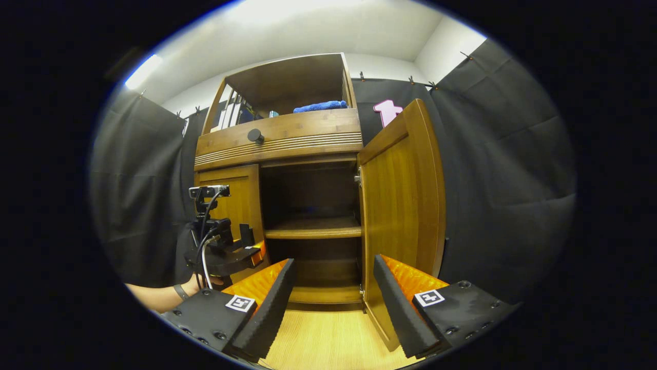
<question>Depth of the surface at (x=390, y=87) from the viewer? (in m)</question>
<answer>0.914 m.</answer>
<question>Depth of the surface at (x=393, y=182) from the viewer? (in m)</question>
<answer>0.241 m.</answer>
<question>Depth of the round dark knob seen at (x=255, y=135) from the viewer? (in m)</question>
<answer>0.417 m.</answer>
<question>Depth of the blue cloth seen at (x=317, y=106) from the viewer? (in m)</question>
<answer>0.490 m.</answer>
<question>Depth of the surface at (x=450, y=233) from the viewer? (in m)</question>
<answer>0.804 m.</answer>
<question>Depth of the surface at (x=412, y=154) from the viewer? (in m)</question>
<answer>0.175 m.</answer>
